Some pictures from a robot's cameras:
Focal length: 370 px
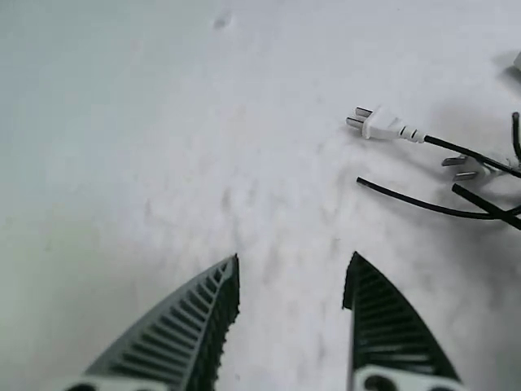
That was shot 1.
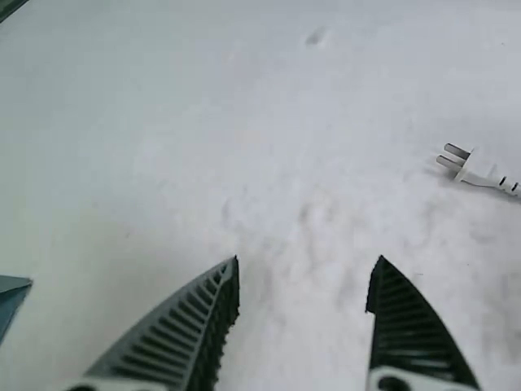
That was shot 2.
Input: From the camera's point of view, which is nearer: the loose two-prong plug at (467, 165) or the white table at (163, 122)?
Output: the loose two-prong plug
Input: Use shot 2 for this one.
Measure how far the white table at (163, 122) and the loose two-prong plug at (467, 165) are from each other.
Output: approximately 8.4 inches
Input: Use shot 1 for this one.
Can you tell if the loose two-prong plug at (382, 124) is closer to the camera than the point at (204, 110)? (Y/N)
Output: Y
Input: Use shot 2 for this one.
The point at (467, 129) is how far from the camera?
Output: approximately 10.0 inches
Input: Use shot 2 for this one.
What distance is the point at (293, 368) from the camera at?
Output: approximately 7.1 inches
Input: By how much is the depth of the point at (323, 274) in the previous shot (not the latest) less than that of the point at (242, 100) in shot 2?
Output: 3.4 inches
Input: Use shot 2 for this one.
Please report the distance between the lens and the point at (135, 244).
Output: approximately 9.0 inches
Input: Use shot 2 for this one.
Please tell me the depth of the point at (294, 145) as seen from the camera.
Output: approximately 10.3 inches
